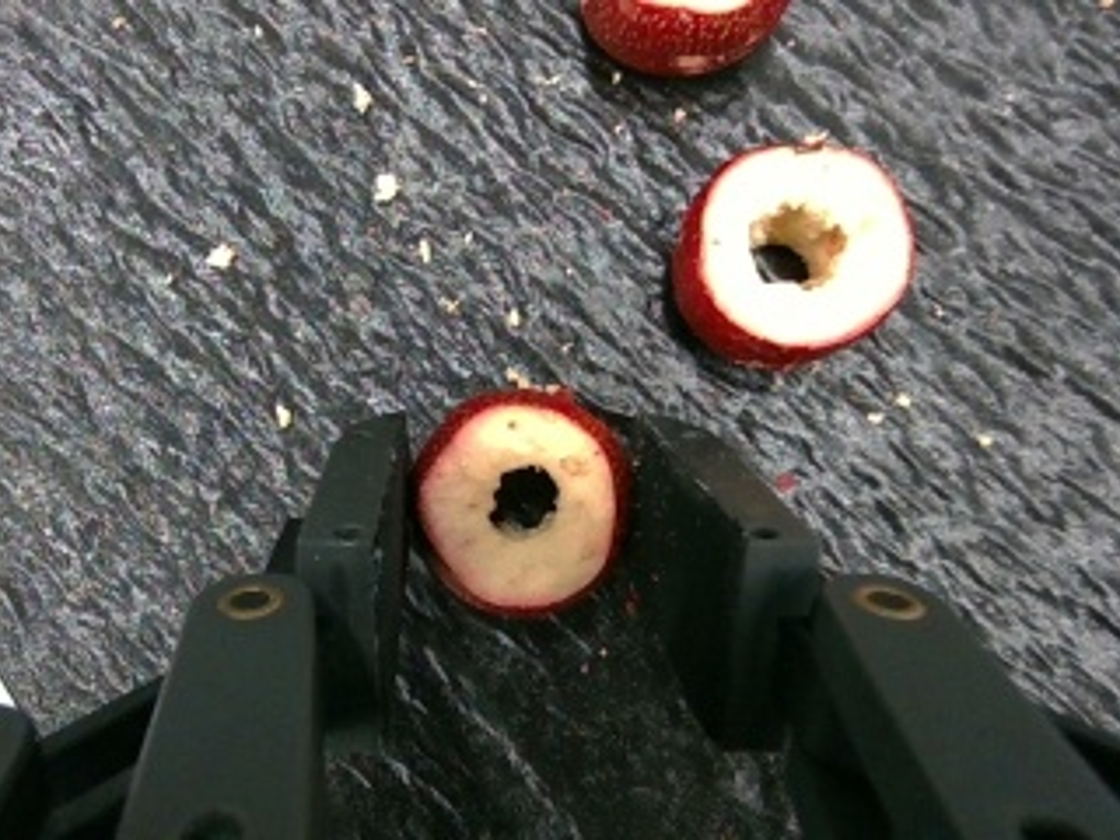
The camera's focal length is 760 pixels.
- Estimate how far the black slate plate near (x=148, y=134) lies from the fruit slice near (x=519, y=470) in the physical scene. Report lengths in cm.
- Estimated: 8.5 cm.
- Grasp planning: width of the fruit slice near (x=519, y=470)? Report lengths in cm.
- About 2.2 cm across.
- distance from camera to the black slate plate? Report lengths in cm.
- The depth is 12.2 cm.
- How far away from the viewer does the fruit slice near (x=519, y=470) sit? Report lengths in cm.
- Estimated at 8.4 cm.
